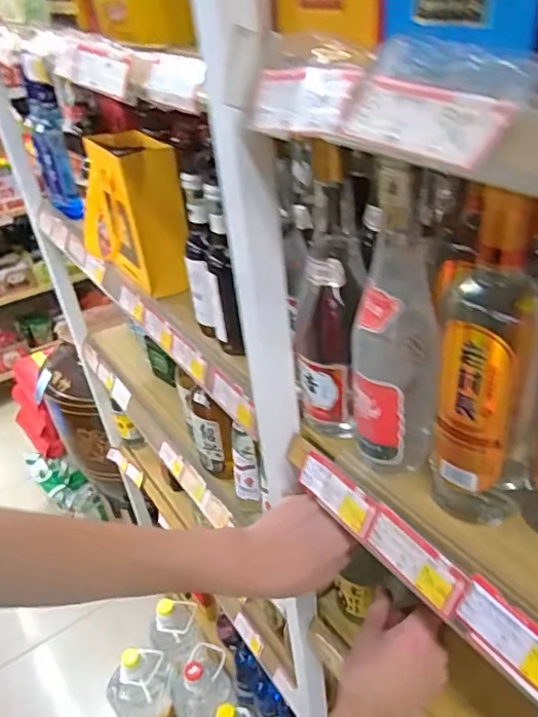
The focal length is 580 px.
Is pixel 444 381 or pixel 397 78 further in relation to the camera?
pixel 444 381

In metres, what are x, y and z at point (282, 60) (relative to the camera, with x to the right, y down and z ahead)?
(0.011, -0.178, 0.373)

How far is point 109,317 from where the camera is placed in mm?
1612

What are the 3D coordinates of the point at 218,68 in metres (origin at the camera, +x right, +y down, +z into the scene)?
(-0.030, -0.186, 0.406)

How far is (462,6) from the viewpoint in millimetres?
276

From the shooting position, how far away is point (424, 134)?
0.27 metres

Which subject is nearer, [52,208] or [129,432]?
[52,208]

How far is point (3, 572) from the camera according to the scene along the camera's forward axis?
0.47 meters

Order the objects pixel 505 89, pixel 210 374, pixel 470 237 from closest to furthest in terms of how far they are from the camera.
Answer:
pixel 505 89 < pixel 470 237 < pixel 210 374

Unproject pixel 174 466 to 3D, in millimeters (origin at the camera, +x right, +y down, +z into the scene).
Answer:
(-159, 190, 1012)

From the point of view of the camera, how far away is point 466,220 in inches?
16.71

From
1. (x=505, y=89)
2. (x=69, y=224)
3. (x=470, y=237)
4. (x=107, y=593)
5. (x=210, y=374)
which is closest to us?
(x=505, y=89)

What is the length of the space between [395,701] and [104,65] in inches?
24.12

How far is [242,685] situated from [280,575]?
44.07 inches

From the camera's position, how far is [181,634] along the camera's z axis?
4.774 feet

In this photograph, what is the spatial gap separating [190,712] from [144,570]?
111.1 centimetres

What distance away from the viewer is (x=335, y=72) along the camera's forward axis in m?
0.33

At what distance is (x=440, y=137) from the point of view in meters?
0.26

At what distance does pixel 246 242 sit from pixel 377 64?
18.3 cm

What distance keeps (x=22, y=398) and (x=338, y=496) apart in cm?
180.6

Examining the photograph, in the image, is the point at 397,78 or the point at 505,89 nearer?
the point at 505,89

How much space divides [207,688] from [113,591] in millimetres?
1128

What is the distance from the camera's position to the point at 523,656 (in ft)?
1.14
